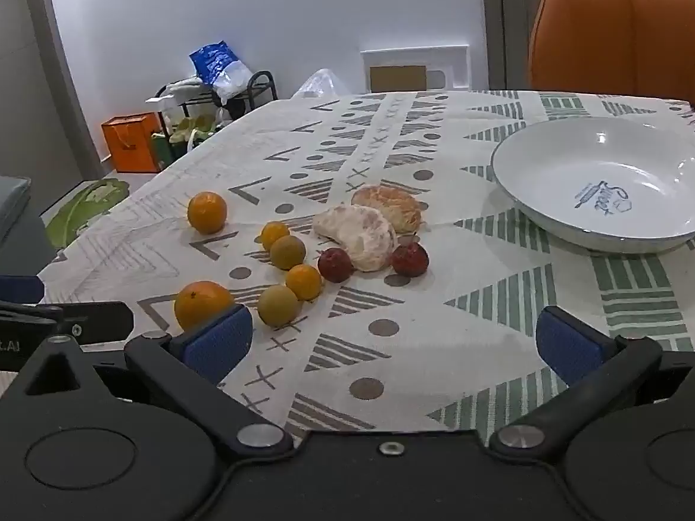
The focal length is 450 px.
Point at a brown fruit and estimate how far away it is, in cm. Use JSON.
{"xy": [410, 261], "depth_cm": 30.9}
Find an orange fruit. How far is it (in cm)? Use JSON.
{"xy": [199, 301], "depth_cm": 26.7}
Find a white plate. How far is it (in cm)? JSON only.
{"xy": [622, 186], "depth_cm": 37.0}
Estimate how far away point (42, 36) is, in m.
1.943
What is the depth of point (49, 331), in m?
0.137
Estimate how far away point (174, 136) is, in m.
2.126
